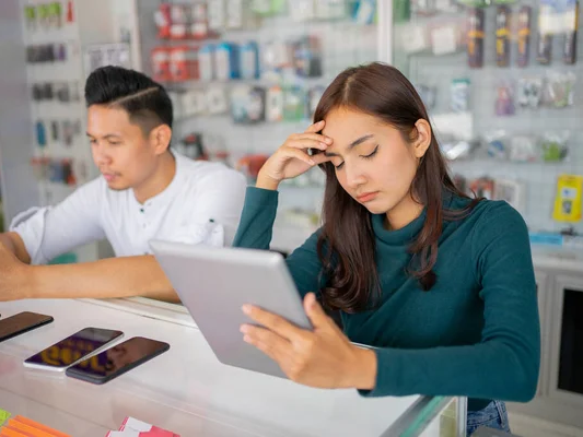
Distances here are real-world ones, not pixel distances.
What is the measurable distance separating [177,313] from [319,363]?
0.68 m

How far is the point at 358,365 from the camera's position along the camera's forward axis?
33.4 inches

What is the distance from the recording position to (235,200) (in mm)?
2011

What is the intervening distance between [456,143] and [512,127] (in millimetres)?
269

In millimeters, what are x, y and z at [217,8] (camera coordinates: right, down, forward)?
(-446, -1262, 3622)

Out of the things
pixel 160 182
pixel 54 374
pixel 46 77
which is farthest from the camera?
pixel 46 77

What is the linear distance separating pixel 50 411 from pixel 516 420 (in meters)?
2.23

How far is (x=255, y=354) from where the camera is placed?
0.99m

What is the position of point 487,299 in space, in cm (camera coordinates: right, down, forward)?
(36, 15, 112)

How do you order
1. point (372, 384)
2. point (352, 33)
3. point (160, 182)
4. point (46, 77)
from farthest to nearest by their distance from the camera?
point (46, 77) > point (352, 33) > point (160, 182) > point (372, 384)

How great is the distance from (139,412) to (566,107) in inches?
97.9

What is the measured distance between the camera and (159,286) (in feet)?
5.33

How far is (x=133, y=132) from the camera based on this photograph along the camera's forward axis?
2021mm

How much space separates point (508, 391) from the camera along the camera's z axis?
3.08ft

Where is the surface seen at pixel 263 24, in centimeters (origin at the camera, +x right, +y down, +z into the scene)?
(-17, -116, 361)

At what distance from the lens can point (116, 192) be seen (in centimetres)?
225

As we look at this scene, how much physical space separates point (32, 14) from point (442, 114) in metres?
3.03

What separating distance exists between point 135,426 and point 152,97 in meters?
1.40

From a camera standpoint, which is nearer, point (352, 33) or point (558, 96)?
point (558, 96)

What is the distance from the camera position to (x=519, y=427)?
2641mm

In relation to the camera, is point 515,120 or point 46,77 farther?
point 46,77

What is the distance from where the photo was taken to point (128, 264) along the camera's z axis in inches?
63.4

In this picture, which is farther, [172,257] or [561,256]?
[561,256]
